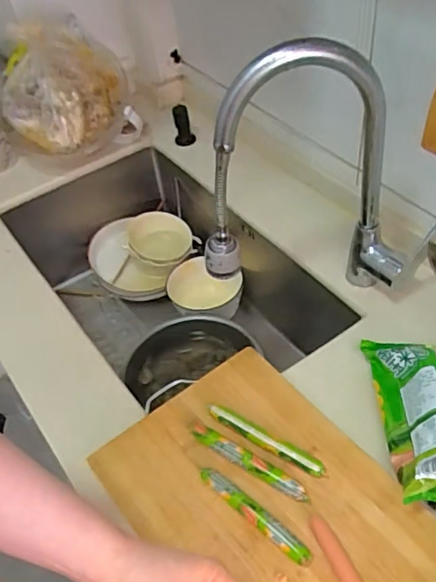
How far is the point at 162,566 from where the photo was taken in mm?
353

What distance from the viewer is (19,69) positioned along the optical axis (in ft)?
3.062

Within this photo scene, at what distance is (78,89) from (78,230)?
302 mm

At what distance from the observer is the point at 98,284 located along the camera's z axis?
118.5 centimetres

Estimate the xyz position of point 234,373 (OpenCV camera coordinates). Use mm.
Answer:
(23, 110, 669)

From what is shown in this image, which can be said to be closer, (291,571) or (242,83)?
(291,571)

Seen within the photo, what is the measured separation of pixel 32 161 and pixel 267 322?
546 millimetres

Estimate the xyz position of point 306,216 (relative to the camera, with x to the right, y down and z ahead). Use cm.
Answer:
(15.1, -12.0, 90.0)

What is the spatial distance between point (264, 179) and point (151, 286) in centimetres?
32.0

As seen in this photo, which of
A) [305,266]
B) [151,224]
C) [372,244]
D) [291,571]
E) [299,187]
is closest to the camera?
[291,571]

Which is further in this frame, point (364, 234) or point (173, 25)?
point (173, 25)

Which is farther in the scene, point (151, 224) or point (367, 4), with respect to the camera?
point (151, 224)

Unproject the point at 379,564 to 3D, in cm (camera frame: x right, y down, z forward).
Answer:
(16.3, 27.5, 47.8)

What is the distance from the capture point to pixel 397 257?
27.76 inches

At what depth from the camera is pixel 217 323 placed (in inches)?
38.34

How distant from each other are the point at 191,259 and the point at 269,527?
672mm

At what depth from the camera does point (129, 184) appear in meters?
1.191

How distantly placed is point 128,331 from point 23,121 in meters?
0.407

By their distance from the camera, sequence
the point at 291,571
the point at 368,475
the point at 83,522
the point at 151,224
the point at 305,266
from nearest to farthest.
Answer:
the point at 83,522
the point at 291,571
the point at 368,475
the point at 305,266
the point at 151,224

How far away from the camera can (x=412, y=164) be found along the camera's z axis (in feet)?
2.367

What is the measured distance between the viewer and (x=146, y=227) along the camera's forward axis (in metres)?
1.155

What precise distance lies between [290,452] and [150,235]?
69.7cm

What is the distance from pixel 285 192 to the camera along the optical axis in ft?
3.057
